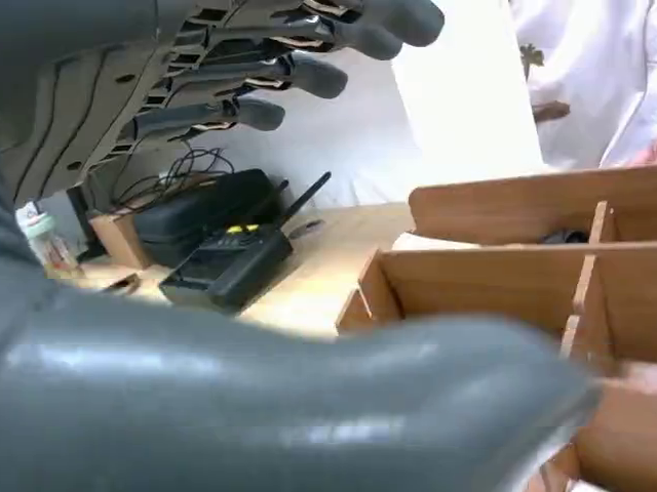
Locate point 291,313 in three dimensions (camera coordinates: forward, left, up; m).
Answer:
(0.490, 0.041, -0.074)

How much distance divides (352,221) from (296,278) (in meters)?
0.164

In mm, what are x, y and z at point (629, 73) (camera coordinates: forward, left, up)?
(684, -466, 268)

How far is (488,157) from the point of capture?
43.8 centimetres

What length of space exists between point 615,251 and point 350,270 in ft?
1.257

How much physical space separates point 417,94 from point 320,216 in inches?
16.75

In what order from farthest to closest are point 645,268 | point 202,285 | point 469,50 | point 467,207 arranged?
point 202,285 → point 469,50 → point 467,207 → point 645,268

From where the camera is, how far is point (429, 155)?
38.4 cm

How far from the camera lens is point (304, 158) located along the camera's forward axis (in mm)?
768

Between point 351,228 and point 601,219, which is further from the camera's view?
point 351,228

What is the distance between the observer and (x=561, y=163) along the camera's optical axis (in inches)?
31.86

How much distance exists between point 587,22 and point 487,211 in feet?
2.105

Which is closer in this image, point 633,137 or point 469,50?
point 469,50

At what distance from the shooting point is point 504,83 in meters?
0.459

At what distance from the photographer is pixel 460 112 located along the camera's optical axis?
405 millimetres

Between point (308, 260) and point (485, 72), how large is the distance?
12.42 inches

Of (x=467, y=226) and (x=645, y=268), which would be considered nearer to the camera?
(x=645, y=268)

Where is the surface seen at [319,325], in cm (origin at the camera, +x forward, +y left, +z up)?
(44.1, 0.9, -7.8)

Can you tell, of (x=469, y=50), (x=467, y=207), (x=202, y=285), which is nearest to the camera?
(x=467, y=207)

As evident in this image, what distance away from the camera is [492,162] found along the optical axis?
0.444 metres

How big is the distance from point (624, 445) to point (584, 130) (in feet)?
2.475

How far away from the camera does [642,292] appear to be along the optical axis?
0.158 m

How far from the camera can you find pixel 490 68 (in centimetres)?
44.0
